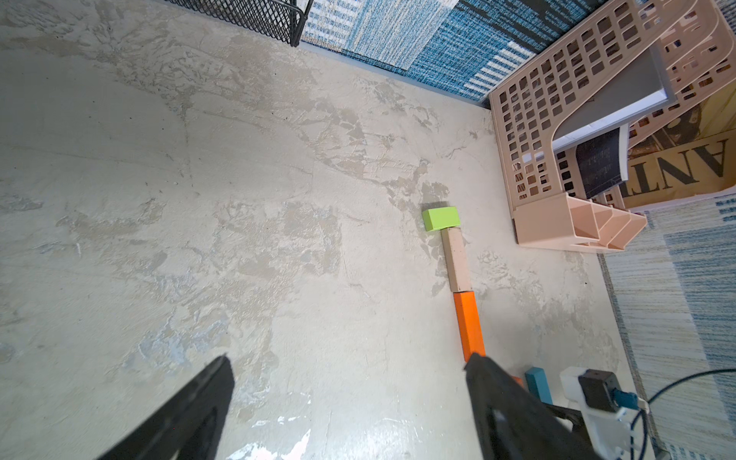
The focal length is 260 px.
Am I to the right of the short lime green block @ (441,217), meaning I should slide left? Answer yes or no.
no

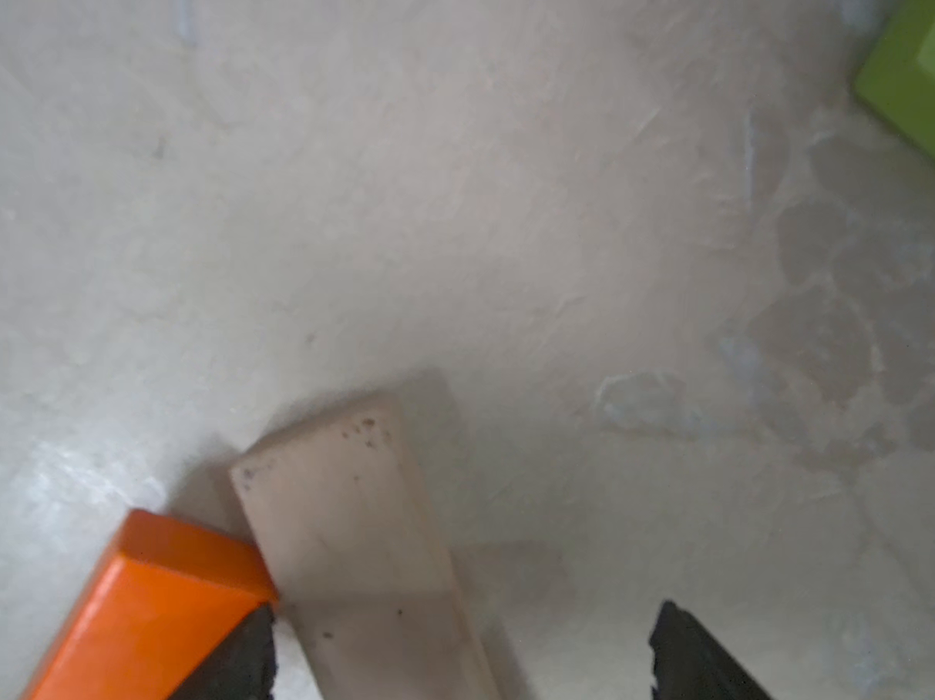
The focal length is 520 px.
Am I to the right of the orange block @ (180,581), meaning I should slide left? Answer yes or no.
yes

